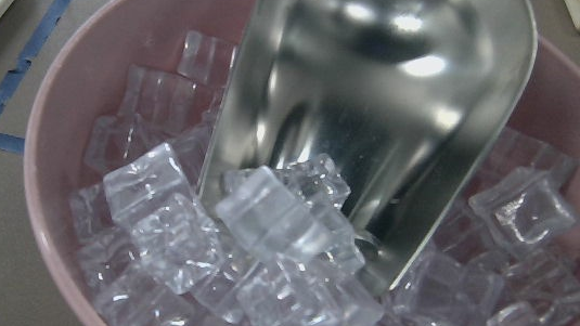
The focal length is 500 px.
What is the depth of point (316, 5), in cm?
20.0
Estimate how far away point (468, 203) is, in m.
0.207
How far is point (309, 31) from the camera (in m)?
0.202
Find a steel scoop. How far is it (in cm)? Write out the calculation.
Pixel: (386, 59)
Endpoints: (248, 24), (487, 149)
Apparent size = √((487 - 248)² + (149 - 24)²) = 270 px
Actual size ≈ 10.3 cm
Depth = focal length · actual size / apparent size = 500 · 10.3 / 270 = 19.1 cm
